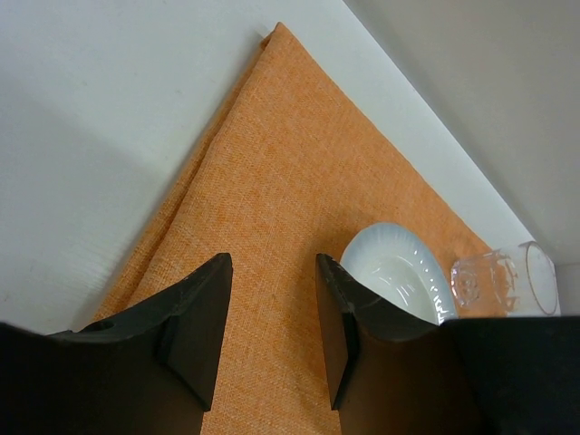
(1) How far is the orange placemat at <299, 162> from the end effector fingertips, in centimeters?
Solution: around 16.8 centimetres
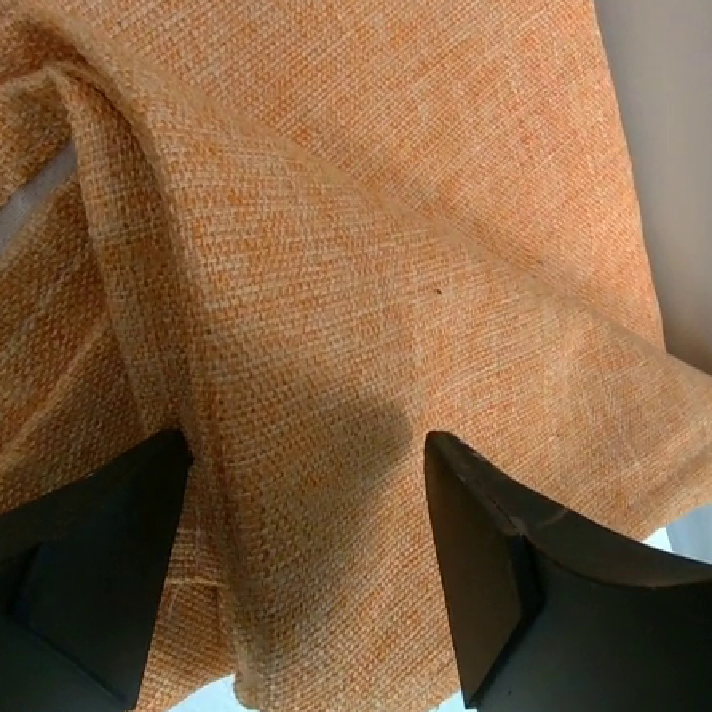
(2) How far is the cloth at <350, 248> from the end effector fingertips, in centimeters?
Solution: around 4.7 centimetres
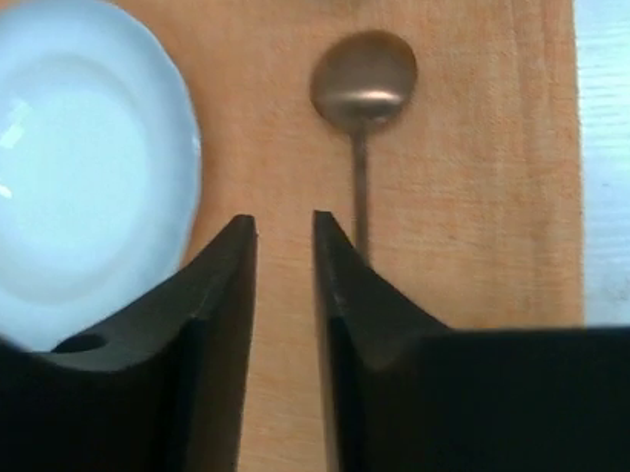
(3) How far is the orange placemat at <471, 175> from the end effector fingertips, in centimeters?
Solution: around 12.9 centimetres
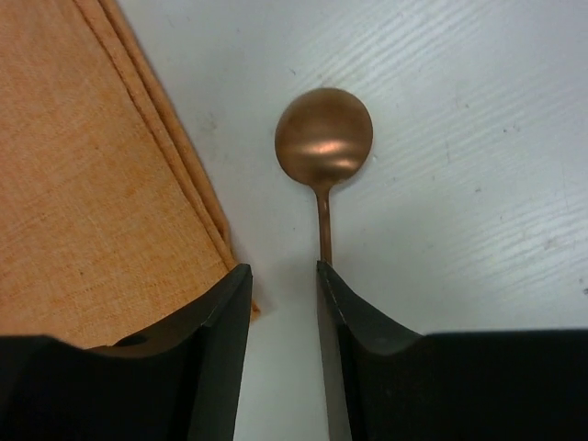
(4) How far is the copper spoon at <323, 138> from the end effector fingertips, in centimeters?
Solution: around 6.2 centimetres
